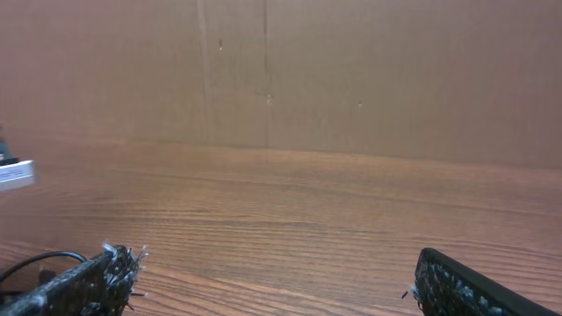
The spot at (446, 112) and the spot at (49, 298) differ in depth, and the closer of them is the spot at (49, 298).
In the comparison between the spot at (18, 178) and the spot at (162, 62), the closer to the camera is the spot at (18, 178).
The distance between the lens and the spot at (82, 269) is 2.8 in.
Of the spot at (99, 234) and the spot at (247, 286), the one with the larger depth is the spot at (99, 234).
The distance of the spot at (446, 112) from the spot at (18, 178) is about 25.3 in.
